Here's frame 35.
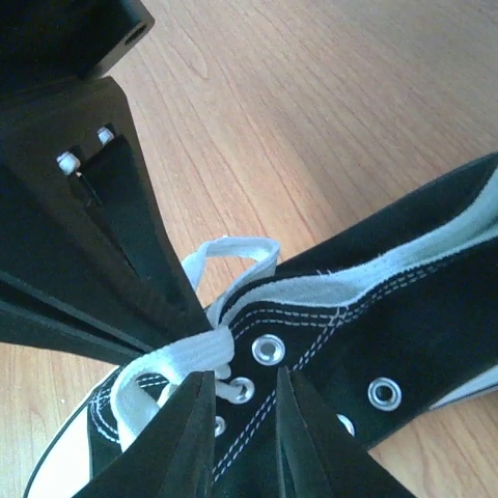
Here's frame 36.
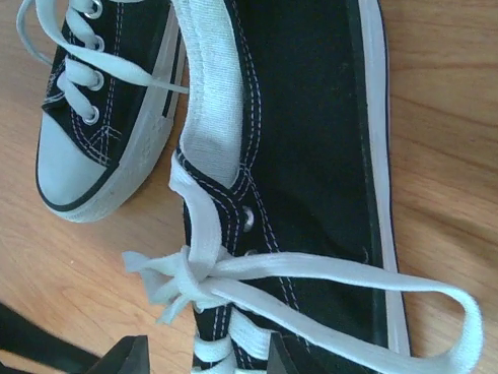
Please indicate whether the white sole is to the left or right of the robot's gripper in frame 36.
left
